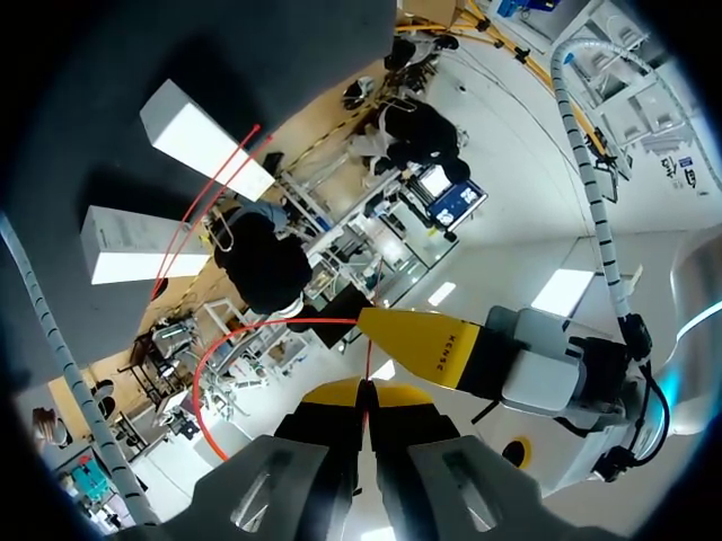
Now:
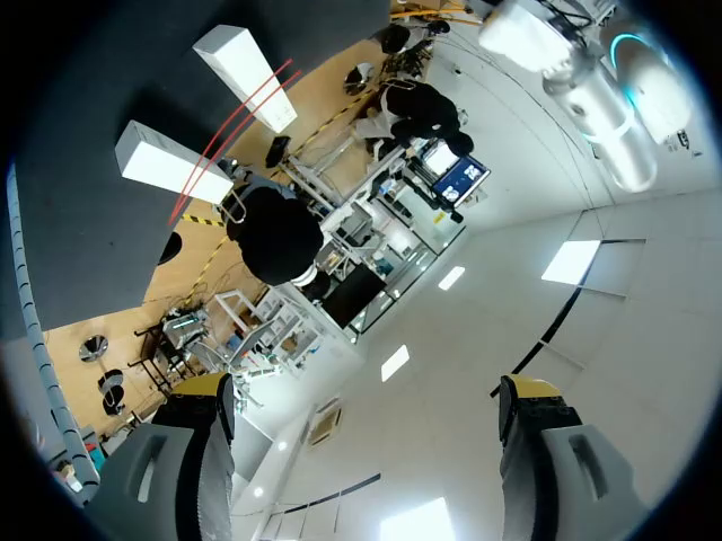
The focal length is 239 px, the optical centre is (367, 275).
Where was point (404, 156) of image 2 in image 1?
[400, 177]
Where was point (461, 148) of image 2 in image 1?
[458, 176]
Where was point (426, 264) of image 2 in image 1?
[418, 276]
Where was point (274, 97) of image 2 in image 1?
[245, 169]
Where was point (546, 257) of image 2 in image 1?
[538, 283]
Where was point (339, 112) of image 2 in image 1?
[335, 126]
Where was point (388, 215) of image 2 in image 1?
[382, 224]
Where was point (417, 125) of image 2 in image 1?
[415, 152]
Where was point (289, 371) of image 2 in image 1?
[276, 379]
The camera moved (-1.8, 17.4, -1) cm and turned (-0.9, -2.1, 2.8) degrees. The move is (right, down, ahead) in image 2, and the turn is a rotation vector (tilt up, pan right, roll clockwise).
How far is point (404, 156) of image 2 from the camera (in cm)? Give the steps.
In image 1: (400, 177)
Lens distortion: too large to triangulate
Depth by eye: about 185.6 cm
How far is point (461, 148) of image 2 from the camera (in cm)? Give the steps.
In image 1: (458, 176)
Lens distortion: too large to triangulate
Depth by eye: about 143.3 cm
